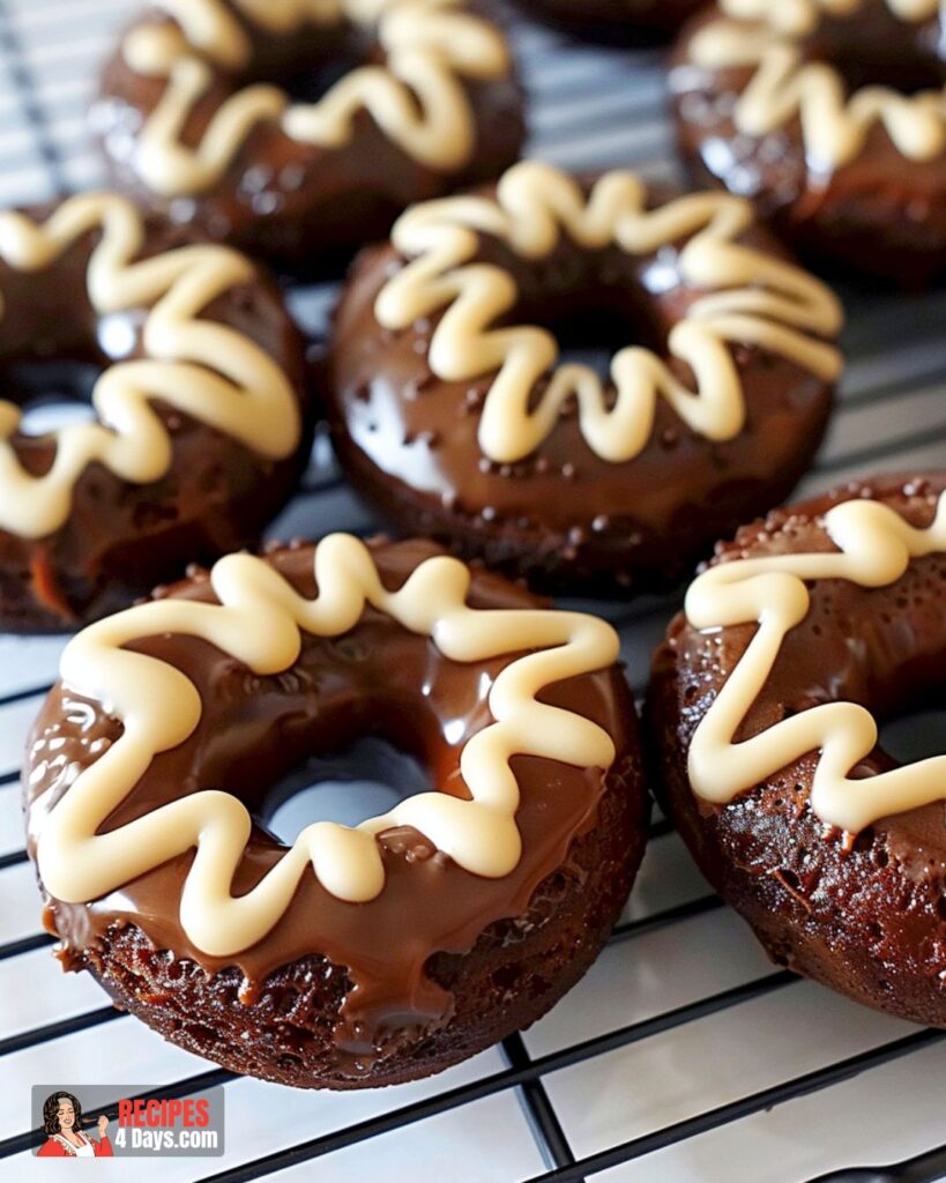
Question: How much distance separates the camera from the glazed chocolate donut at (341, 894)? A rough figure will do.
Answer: ~26 cm

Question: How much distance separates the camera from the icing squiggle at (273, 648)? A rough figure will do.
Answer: ~29 cm

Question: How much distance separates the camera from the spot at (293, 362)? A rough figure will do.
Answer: ~33 cm

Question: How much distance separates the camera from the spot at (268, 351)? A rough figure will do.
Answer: ~33 cm

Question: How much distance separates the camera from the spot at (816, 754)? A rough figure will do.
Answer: ~27 cm

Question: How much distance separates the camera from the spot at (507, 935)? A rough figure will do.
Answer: ~26 cm

